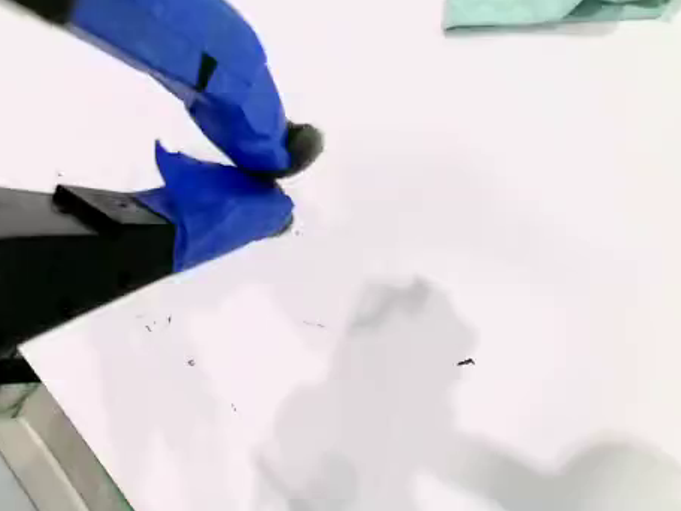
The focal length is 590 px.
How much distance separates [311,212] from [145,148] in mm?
78

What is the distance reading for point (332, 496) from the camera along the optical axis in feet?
0.629

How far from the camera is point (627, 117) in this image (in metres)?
0.156

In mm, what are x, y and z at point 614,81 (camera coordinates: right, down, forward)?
(72, -46, 158)

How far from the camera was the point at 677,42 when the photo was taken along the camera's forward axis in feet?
0.495

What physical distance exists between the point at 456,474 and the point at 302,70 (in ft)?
0.463

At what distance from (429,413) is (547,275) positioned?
0.053 meters

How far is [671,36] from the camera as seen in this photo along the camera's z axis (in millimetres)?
151

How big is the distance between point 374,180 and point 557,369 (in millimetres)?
79

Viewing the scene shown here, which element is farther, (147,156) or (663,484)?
(147,156)

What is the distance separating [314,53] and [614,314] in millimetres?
127

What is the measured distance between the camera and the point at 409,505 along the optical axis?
0.588 ft

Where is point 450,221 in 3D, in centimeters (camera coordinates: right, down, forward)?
(3.3, -1.0, 17.8)

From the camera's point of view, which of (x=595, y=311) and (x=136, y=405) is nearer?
(x=595, y=311)

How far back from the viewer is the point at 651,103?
0.153 meters

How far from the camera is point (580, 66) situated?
162mm

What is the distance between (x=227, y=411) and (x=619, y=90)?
0.537 ft

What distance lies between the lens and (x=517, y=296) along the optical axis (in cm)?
16.8

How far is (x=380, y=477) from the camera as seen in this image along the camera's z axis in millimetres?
184

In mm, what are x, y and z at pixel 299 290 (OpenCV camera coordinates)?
(-14, 12, 203)

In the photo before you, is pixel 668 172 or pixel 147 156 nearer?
pixel 668 172
